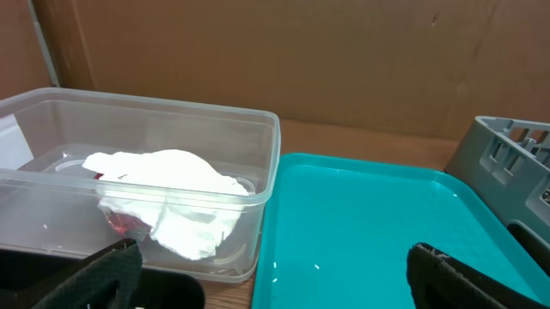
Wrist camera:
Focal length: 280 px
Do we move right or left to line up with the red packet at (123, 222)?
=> left
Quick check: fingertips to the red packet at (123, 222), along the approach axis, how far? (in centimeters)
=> 12.8
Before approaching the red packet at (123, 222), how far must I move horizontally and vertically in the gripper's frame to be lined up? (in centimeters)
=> left 13.8, then down 9.3
